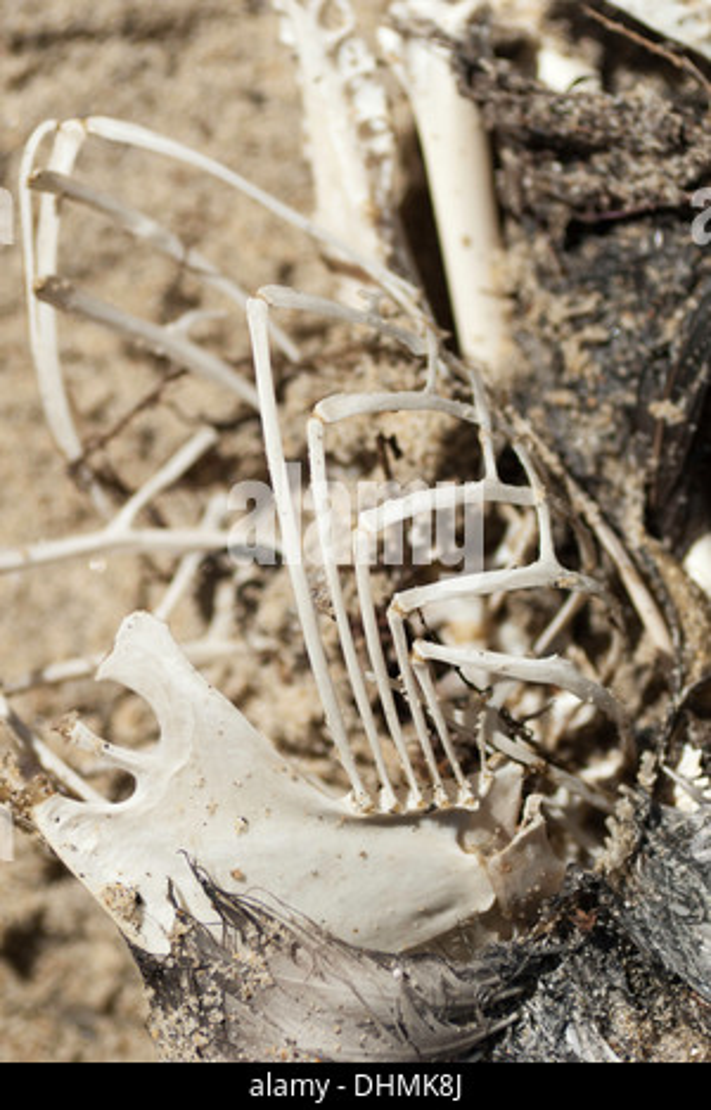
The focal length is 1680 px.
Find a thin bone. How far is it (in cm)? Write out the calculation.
Location: (295, 546)
Edges: (247, 304), (361, 807)
Apparent span = √((361 - 247)² + (807 - 304)²) = 516 px
Actual span ≈ 7.6 cm
Distance from the camera = focal length · actual span / apparent span = 1680 · 7.6 / 516 = 24.7 cm
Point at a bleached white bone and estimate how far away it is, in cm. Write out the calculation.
Location: (273, 828)
Edges: (55, 795), (548, 890)
Apparent span = √((548 - 55)² + (890 - 795)²) = 502 px
Actual span ≈ 7.4 cm
Distance from the camera = focal length · actual span / apparent span = 1680 · 7.4 / 502 = 24.8 cm
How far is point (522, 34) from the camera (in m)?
0.308
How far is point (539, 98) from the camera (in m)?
0.296
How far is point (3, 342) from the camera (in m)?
0.330
